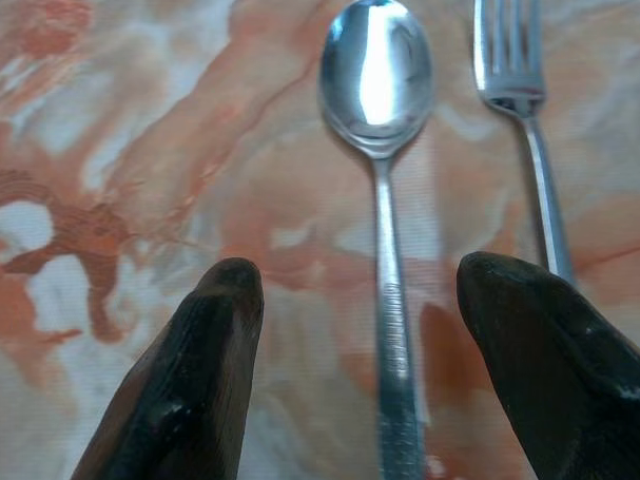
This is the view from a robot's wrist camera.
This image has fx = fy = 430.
- which is deeper the surface at (603, 223) or the surface at (236, 122)
- The surface at (236, 122).
- I need to know: is the surface at (262, 122) over 9.3 inches from the camera? Answer yes or no.
- No.
- is the surface at (105, 327) further away than 2 inches from cam
Answer yes or no.
- Yes.
- Find the distance between the surface at (115, 190) and the camera. Round it.
- 6 inches.
- In this picture, how far from the camera is the surface at (97, 32)? Round it.
- 7 inches.
